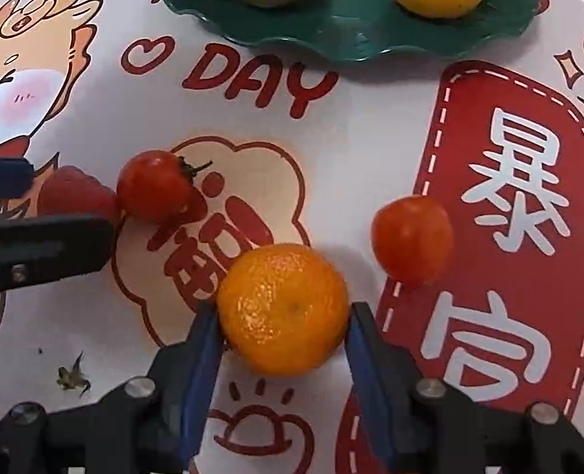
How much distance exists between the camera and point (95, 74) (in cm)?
18.0

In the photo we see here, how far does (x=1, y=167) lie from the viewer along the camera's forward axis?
12.8cm

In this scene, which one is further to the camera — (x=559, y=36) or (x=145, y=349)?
(x=559, y=36)

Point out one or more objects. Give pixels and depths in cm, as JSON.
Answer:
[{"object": "orange mandarin", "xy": [283, 309], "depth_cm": 10.4}]

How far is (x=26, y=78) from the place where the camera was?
0.186 m

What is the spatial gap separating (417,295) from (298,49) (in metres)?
0.126

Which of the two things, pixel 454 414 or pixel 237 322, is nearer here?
pixel 454 414

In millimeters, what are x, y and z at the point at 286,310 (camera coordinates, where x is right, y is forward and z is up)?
(-1, 103, -20)

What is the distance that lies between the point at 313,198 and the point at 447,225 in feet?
0.172

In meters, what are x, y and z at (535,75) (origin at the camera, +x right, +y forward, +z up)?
(0.131, 0.167, 0.083)

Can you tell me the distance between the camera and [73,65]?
18.5cm

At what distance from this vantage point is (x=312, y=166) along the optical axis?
0.155m

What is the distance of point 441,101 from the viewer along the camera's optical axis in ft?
0.535

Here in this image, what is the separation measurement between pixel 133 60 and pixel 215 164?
0.278 feet

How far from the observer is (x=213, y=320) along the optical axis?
10.8 cm

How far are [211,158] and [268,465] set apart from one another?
121 mm

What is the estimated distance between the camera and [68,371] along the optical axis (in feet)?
0.433

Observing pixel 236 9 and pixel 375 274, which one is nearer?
pixel 375 274
